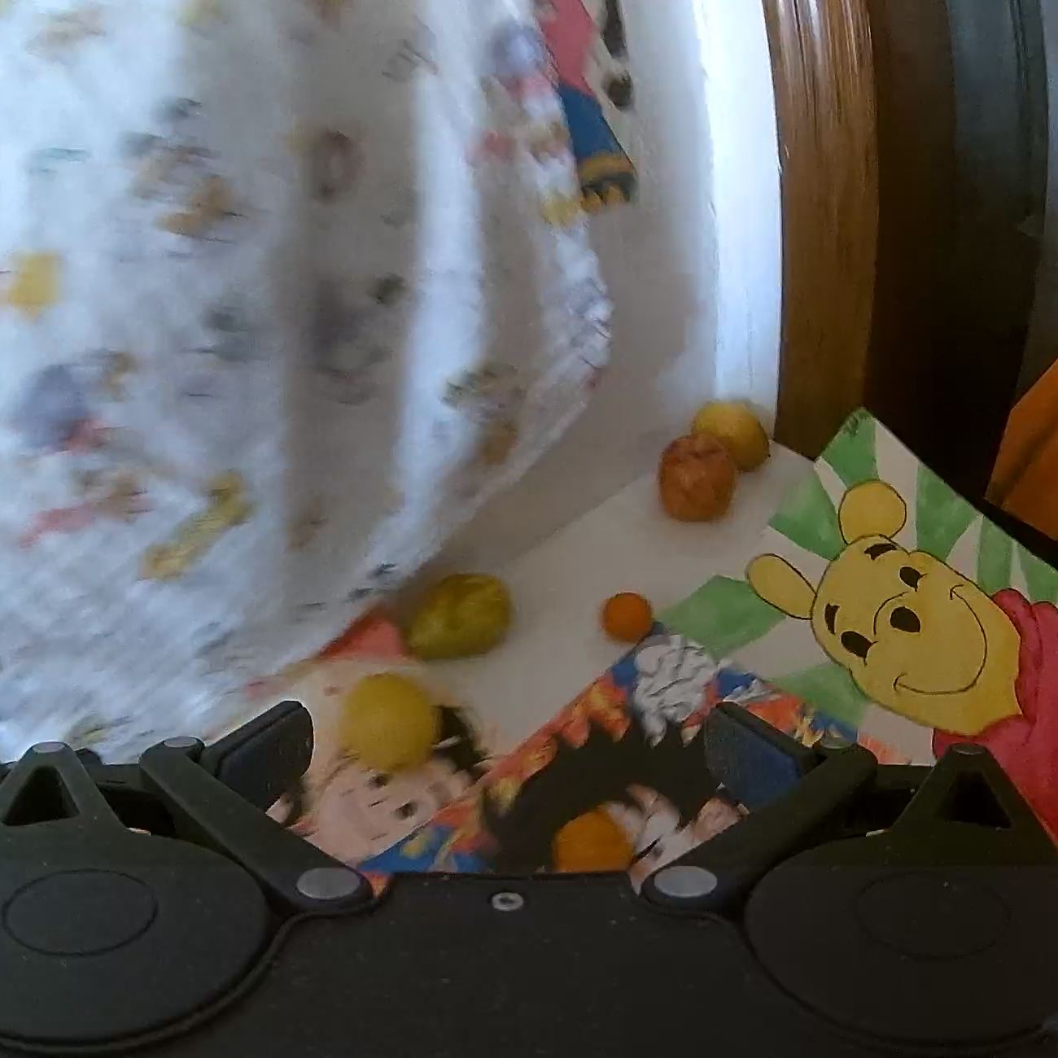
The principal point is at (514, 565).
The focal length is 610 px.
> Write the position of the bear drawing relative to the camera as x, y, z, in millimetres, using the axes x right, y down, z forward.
(270, 51, 344)
